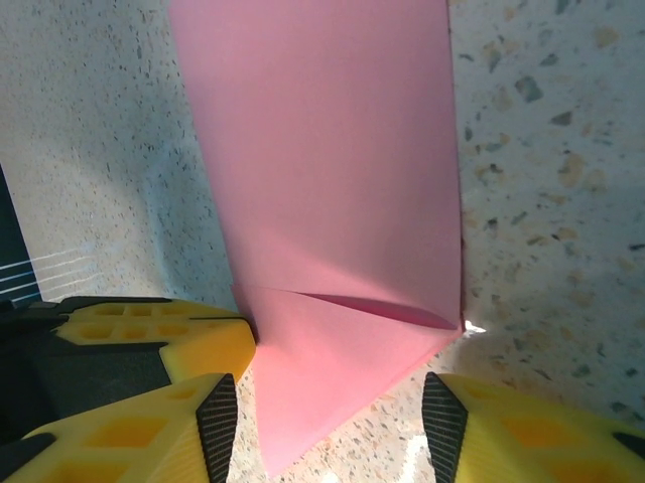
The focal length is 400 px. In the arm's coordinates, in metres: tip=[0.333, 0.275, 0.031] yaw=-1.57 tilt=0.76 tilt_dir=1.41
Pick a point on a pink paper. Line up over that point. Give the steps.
Pink paper: at (320, 100)
Going straight down, the gripper lands at: (385, 350)
Gap right in the picture ≈ -0.023 m
Gap up in the picture ≈ 0.065 m
Picture right, in the arm's axes = (cos(yaw), sin(yaw)) = (cos(-1.57), sin(-1.57)) = (0.001, -1.000)
Picture up, in the arm's axes = (-sin(yaw), cos(yaw)) = (1.000, 0.001)
Move = gap right · picture right + gap up · picture up = -0.023 · (0.001, -1.000) + 0.065 · (1.000, 0.001) = (0.065, 0.023) m
Goal = tip + move = (0.333, 0.275) + (0.065, 0.023) = (0.398, 0.298) m
Length of the move = √(0.065² + 0.023²) = 0.069 m
Lined up already (within 0.02 m)? 0.069 ≥ 0.02, so no
